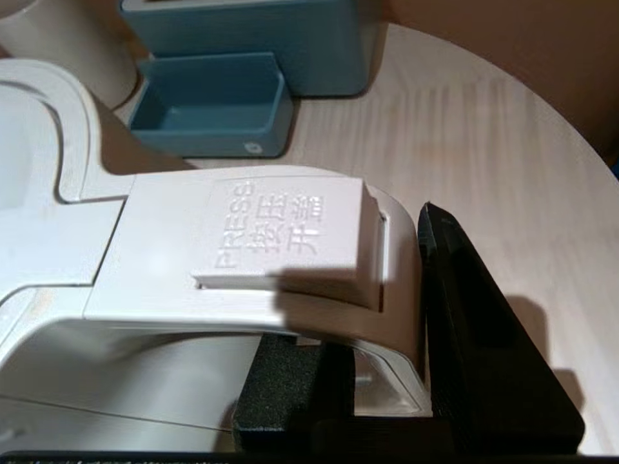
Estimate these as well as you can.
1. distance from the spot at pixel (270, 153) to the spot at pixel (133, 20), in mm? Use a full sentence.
The estimated distance from the spot at pixel (133, 20) to the spot at pixel (270, 153) is 128 millimetres.
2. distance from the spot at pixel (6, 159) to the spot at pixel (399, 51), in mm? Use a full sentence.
The estimated distance from the spot at pixel (399, 51) to the spot at pixel (6, 159) is 313 millimetres.
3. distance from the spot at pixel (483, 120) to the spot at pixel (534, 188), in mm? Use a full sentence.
The estimated distance from the spot at pixel (534, 188) to the spot at pixel (483, 120) is 65 millimetres.
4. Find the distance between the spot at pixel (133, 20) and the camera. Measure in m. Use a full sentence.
Seen from the camera, the spot at pixel (133, 20) lies at a depth of 0.298 metres.
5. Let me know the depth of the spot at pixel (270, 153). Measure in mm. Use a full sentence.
The range from the camera to the spot at pixel (270, 153) is 312 millimetres.
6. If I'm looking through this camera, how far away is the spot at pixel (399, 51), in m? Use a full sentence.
The spot at pixel (399, 51) is at a depth of 0.340 metres.
